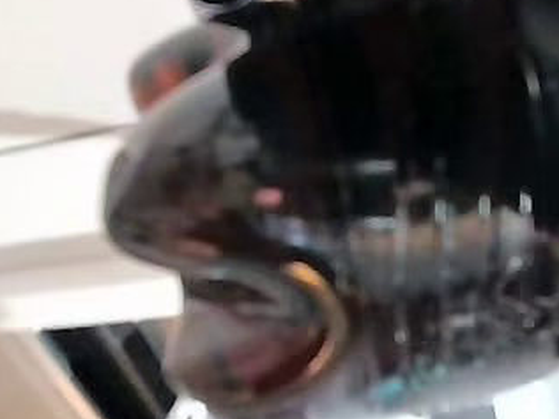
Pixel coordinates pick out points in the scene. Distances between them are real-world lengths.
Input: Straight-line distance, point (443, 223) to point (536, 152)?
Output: Just about 16 millimeters.
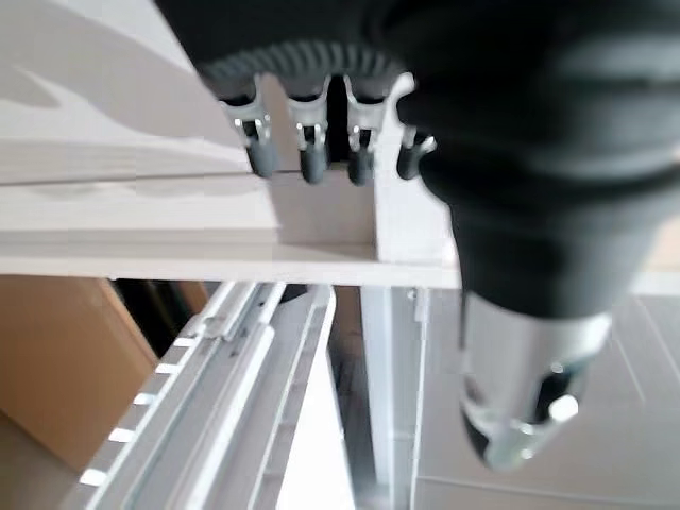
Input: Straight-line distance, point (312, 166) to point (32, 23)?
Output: Just about 196 millimeters.
